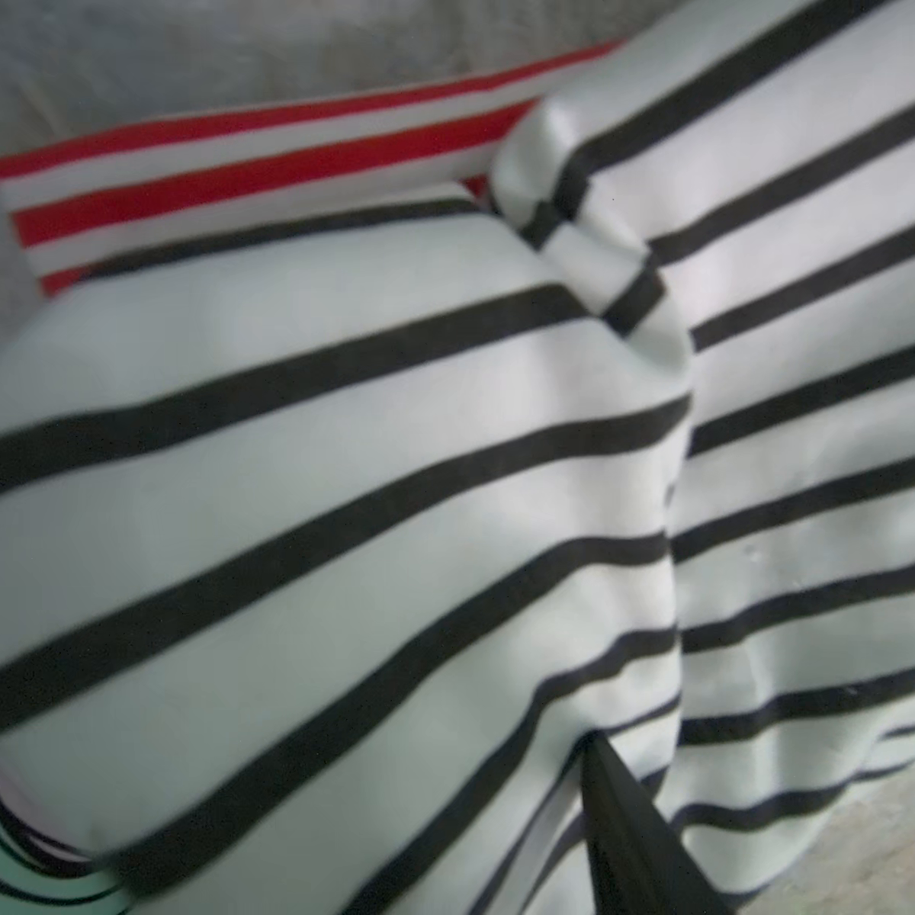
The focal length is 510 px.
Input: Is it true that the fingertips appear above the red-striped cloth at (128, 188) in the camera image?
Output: nope
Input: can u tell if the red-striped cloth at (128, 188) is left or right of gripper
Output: left
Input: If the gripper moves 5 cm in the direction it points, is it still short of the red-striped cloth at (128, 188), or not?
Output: nope
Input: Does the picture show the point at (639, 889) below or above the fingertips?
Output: below
